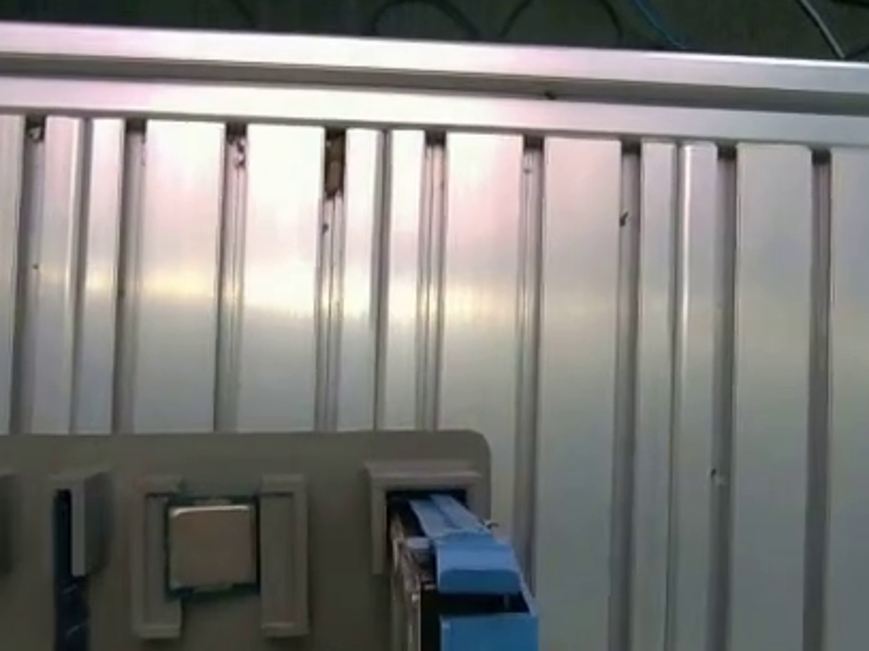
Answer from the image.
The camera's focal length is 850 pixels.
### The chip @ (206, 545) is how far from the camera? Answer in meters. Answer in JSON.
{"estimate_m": 0.314}

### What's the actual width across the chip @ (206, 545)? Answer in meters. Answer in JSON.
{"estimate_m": 0.032}

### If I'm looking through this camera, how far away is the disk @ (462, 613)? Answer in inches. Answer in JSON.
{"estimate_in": 6.9}

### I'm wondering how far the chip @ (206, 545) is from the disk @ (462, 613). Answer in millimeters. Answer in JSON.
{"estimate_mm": 161}

